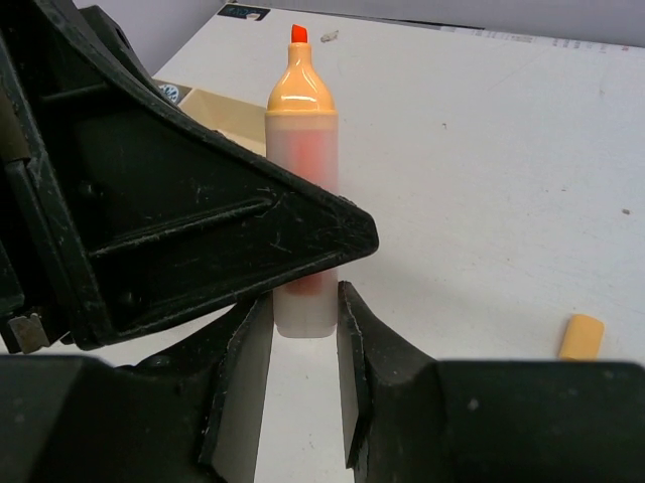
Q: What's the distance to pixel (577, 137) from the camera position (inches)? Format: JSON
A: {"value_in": 16.5}
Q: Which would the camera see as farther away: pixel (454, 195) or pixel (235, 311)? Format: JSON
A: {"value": "pixel (454, 195)"}
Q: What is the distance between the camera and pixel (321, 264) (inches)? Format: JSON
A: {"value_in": 4.7}
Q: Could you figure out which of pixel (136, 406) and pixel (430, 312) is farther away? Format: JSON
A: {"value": "pixel (430, 312)"}
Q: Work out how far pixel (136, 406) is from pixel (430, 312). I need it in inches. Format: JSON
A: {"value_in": 13.5}
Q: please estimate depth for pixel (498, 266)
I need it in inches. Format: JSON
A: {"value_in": 14.6}
